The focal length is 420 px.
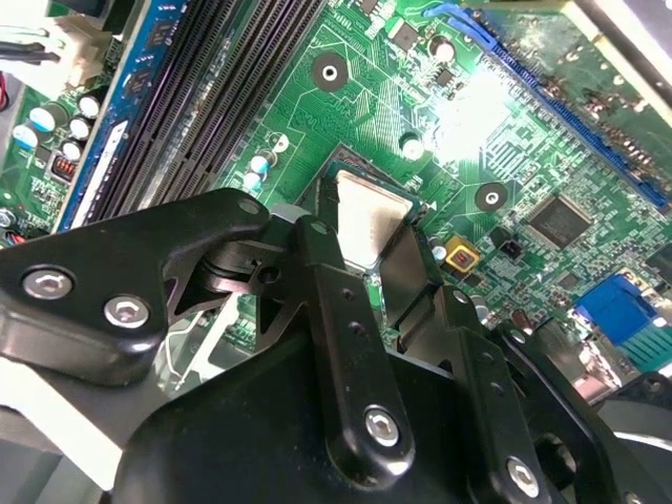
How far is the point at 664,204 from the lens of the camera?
0.15 m

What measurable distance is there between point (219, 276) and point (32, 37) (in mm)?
80

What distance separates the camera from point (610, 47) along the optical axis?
0.07 metres

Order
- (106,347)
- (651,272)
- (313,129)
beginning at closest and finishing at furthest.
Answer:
(106,347) < (313,129) < (651,272)

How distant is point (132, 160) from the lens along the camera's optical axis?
0.15m

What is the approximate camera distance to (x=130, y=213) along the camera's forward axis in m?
0.09

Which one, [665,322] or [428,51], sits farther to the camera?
[665,322]

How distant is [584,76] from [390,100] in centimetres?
6.7

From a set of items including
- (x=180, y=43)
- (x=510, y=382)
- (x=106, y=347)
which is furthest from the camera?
(x=180, y=43)

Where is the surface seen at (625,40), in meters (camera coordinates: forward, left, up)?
(0.066, -0.047, 0.034)

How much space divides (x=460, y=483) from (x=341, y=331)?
33 millimetres

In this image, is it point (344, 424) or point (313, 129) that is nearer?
point (344, 424)

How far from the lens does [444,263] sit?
0.17 meters

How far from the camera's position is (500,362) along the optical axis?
9.7 cm

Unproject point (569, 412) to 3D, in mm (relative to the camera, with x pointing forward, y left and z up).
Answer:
(98, -56, -39)

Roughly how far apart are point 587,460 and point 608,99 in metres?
0.08

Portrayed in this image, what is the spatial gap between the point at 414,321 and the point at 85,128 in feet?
0.40

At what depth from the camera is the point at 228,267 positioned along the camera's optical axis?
106 millimetres

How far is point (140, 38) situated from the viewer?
103 millimetres

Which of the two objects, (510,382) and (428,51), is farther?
(428,51)

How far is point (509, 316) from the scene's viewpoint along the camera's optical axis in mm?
189

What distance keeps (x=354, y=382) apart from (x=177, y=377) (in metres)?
0.13

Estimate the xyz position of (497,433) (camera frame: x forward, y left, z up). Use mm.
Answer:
(75, -29, -33)
